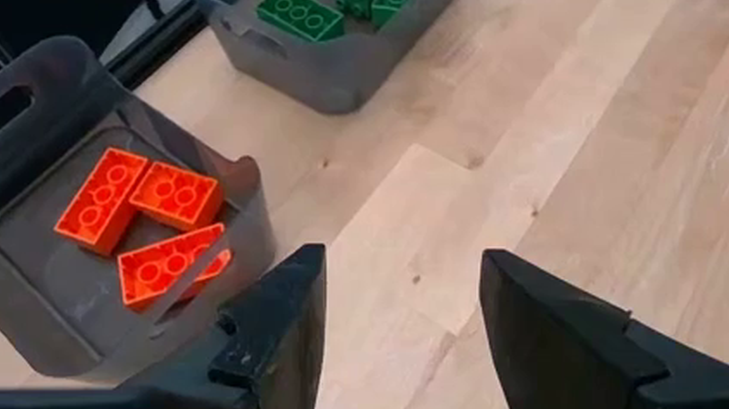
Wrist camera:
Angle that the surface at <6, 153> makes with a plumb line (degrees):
2
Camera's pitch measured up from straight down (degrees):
28
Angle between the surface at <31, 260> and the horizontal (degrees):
0
